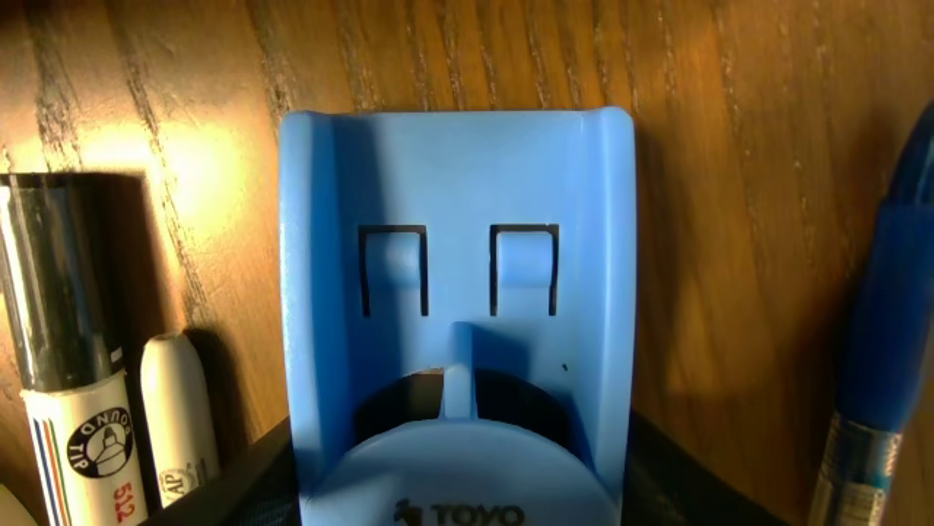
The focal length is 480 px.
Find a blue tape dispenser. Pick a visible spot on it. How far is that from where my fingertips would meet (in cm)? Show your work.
Where the fingertips would meet: at (461, 435), depth ≈ 9.5 cm
Blue tape dispenser: at (460, 174), depth ≈ 7.4 cm
Forward = object depth - fingertip depth = 7.4 - 9.5 = -2.1 cm
Right of the fingertips ≈ 0.0 cm
Down from the fingertips ≈ -4.8 cm
Straight-line distance = √(forward² + right² + down²) = √((-2.1)² + 0.0² + (-4.8)²) = 5.2 cm
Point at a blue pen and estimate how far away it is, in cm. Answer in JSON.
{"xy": [882, 364], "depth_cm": 8.3}
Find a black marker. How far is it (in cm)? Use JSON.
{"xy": [64, 336], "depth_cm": 8.3}
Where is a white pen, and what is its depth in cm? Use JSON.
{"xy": [178, 417], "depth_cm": 9.0}
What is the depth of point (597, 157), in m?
0.068
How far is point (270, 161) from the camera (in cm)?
8.7
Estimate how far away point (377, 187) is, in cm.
7.4
